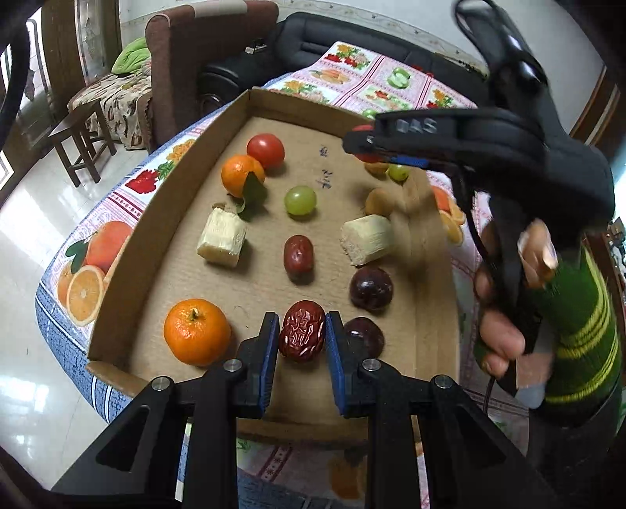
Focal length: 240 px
Operator: A scan reads the image's pixels row by row starting from the bottom. Which does it reach first, the wrinkled red date at <301, 336> or the tomato at <266, 149>?
Robot: the wrinkled red date
Operator: If the image is revealed gradually from the bottom up, which of the tomato at <266, 149> or the wrinkled red date at <301, 336> appears first?
Robot: the wrinkled red date
Operator: If the camera fired its flash, would the wrinkled red date at <301, 336> catch more of that light than the tomato at <266, 149>?
Robot: yes
